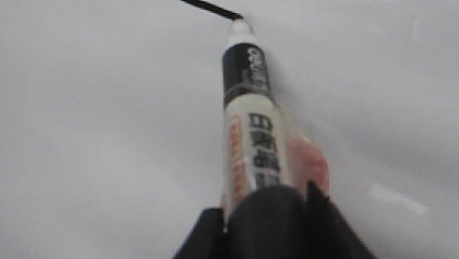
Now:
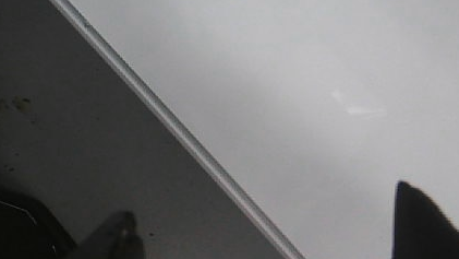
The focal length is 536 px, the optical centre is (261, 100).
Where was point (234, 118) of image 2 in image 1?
out of view
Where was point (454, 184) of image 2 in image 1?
out of view
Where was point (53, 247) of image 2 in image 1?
out of view
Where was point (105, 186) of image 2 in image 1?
out of view
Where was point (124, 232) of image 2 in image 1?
on the gripper
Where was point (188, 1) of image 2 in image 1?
out of view
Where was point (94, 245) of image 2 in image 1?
on the gripper
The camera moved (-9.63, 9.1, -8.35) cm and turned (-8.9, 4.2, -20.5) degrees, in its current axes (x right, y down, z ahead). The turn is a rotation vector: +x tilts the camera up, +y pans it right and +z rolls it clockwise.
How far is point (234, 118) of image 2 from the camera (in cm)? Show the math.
In image 1: out of view, so can't triangulate
Depth ≈ 43.3 cm
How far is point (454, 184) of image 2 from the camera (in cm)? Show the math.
In image 1: out of view, so can't triangulate
Depth ≈ 34.5 cm
